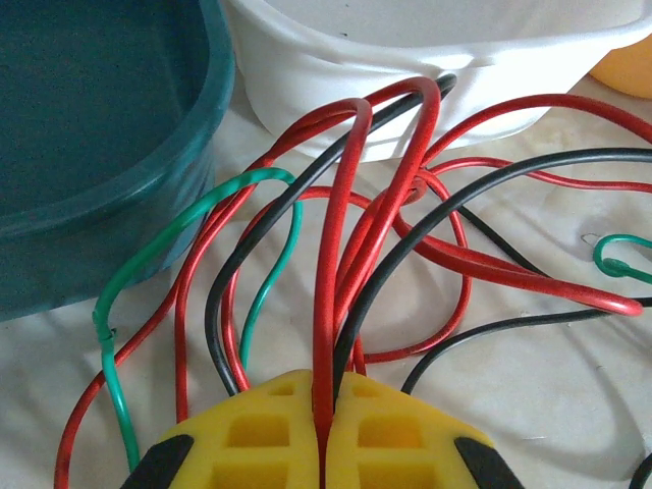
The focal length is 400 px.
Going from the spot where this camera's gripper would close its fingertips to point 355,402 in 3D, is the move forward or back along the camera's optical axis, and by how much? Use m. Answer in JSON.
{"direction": "back", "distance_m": 0.020}

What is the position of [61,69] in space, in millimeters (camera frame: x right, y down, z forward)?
(-107, -74, 165)

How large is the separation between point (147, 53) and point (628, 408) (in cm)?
23.4

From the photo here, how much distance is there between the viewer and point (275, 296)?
14.0 cm

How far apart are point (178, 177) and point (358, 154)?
0.131 ft

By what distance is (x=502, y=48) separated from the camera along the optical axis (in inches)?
4.33

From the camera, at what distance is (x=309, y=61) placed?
10.8cm

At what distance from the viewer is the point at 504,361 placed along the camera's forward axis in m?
0.141

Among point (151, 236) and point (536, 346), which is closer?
point (151, 236)

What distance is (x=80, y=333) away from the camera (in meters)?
0.126

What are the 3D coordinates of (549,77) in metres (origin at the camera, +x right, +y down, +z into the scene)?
(0.077, -0.056, 0.132)

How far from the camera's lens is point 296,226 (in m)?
0.139

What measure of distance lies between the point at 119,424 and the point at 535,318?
14.3 centimetres

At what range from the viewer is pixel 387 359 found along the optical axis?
0.439ft

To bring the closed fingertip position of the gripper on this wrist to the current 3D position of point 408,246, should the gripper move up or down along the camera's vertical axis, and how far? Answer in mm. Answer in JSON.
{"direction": "up", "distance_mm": 35}

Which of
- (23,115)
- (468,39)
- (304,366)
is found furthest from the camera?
(468,39)

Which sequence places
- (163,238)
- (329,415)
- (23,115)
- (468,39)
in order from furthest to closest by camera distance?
(468,39), (23,115), (163,238), (329,415)

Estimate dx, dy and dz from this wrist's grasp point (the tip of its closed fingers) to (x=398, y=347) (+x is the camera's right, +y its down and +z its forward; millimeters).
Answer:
(26, 0, 44)

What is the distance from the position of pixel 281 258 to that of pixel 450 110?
7.7cm

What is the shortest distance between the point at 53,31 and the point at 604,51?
0.214m

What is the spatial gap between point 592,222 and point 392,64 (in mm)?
127

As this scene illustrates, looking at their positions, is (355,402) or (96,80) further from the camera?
(96,80)

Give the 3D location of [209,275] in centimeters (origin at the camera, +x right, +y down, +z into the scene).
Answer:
(-3.8, 1.0, 14.0)

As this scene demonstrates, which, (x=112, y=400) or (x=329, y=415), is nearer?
(x=329, y=415)

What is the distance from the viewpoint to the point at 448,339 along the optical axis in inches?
5.51

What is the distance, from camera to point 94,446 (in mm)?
113

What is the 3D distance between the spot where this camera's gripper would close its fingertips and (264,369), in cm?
4.0
